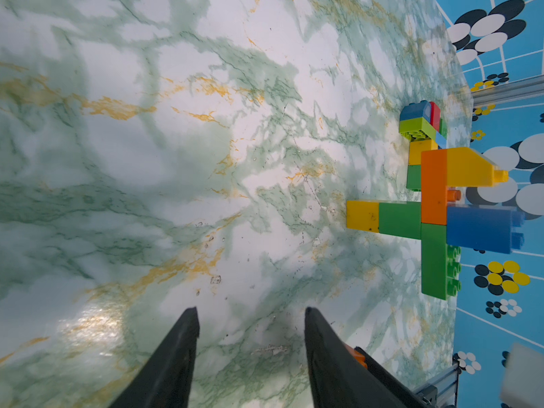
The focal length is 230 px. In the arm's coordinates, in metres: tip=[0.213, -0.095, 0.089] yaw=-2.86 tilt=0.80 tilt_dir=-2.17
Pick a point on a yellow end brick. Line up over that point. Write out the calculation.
Yellow end brick: at (473, 170)
Going straight down, the gripper lands at: (175, 271)
Error right in the picture ≈ 0.211 m
Error up in the picture ≈ 0.065 m
Picture right, in the arm's axes = (cos(yaw), sin(yaw)) = (cos(-2.86), sin(-2.86)) = (-0.961, -0.278)
Picture up, in the arm's axes = (-sin(yaw), cos(yaw)) = (0.278, -0.961)
Move = error right × picture right + error up × picture up = 0.211 × (-0.961, -0.278) + 0.065 × (0.278, -0.961) = (-0.185, -0.121) m
New position = tip + move = (0.213, -0.095) + (-0.185, -0.121) = (0.028, -0.216) m
Distance to move = √((-0.185)² + (-0.121)²) = 0.221 m
Lined up before moving (within 0.02 m)? 0.221 ≥ 0.02, so no
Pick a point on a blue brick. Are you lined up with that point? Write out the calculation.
Blue brick: at (479, 225)
Going straight down, the gripper lands at: (175, 271)
Error right in the picture ≈ 0.206 m
Error up in the picture ≈ 0.023 m
Picture right, in the arm's axes = (cos(yaw), sin(yaw)) = (cos(-2.86), sin(-2.86)) = (-0.961, -0.278)
Picture up, in the arm's axes = (-sin(yaw), cos(yaw)) = (0.278, -0.961)
Move = error right × picture right + error up × picture up = 0.206 × (-0.961, -0.278) + 0.023 × (0.278, -0.961) = (-0.192, -0.079) m
New position = tip + move = (0.213, -0.095) + (-0.192, -0.079) = (0.021, -0.174) m
Distance to move = √((-0.192)² + (-0.079)²) = 0.208 m
Lined up (within 0.02 m)? 0.208 ≥ 0.02, so no
